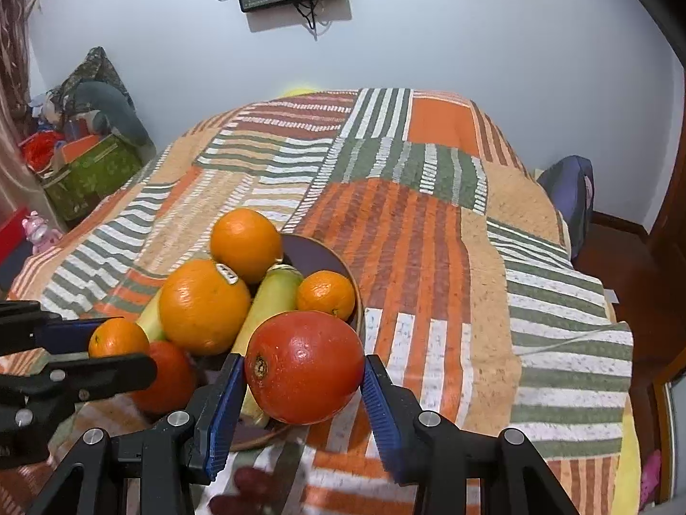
The green box — depth (mm)?

The depth is 1189mm.

Quick check: width of the red tomato at pixel <305, 359> (mm)?

Roughly 44mm.

Camera-to-red tomato at pixel <305, 359> range (mm)?

Estimated at 96mm.

